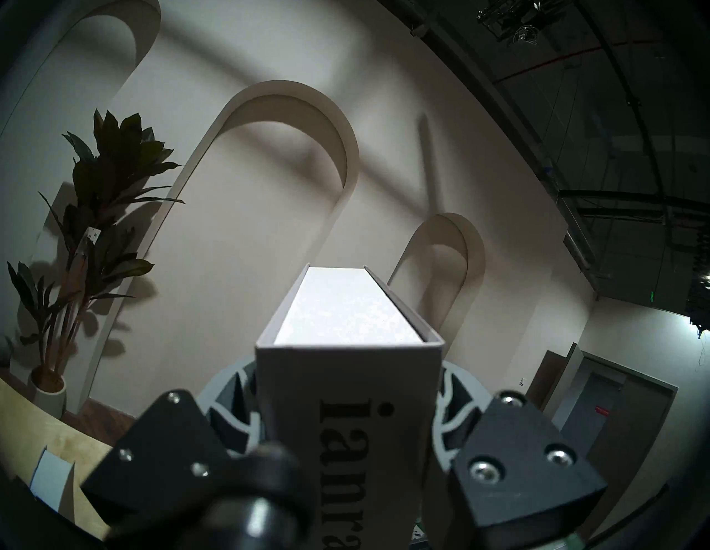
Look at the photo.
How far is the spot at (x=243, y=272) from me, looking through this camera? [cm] 156 centimeters.
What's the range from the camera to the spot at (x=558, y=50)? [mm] 2300 millimeters.
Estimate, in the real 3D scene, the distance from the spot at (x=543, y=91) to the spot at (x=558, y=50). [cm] 65 centimeters.
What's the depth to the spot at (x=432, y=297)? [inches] 84 inches.
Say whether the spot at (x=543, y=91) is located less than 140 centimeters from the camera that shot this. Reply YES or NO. NO.
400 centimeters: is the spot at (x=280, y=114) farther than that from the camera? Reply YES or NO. NO.
